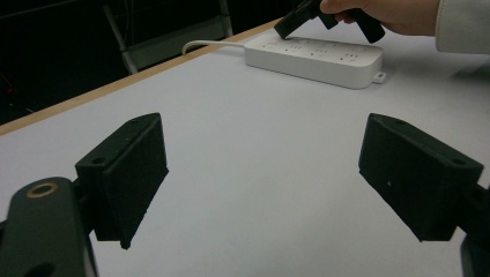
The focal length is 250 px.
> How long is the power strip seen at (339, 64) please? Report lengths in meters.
I make the power strip seen at (339, 64) about 0.200 meters.
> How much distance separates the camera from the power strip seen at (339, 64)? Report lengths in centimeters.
That's 31.3 centimeters.
